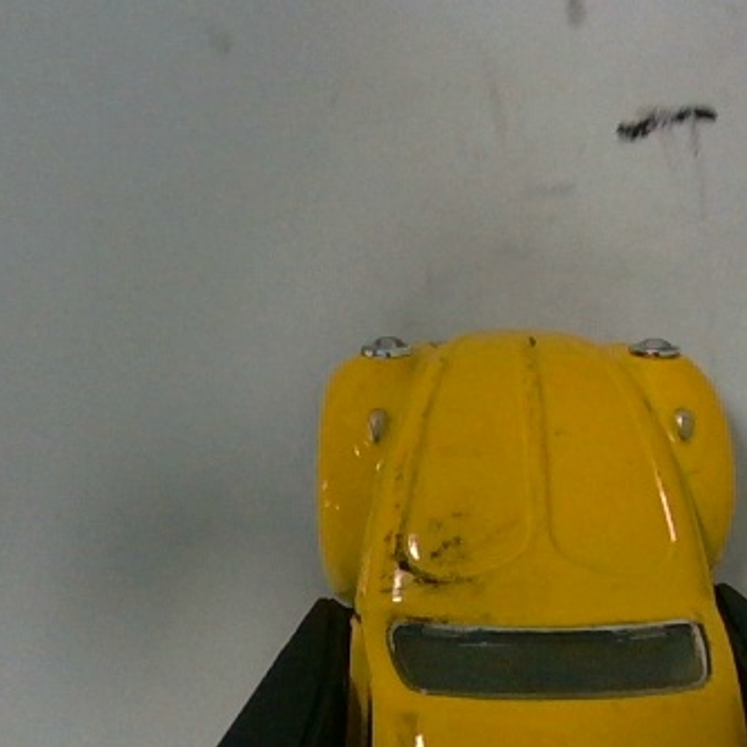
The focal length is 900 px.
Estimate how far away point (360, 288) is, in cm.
12.3
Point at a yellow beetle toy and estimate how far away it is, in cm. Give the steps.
Pixel: (537, 633)
Endpoints: (351, 652), (725, 634)
Span in pixels = sqrt((725 - 351)**2 + (652 - 634)**2) = 374 px
True span ~ 3.5 cm
Depth = focal length * true span / span in pixels = 900 * 3.5 / 374 = 8.4 cm
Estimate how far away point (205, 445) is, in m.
0.116
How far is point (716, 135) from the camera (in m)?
0.129
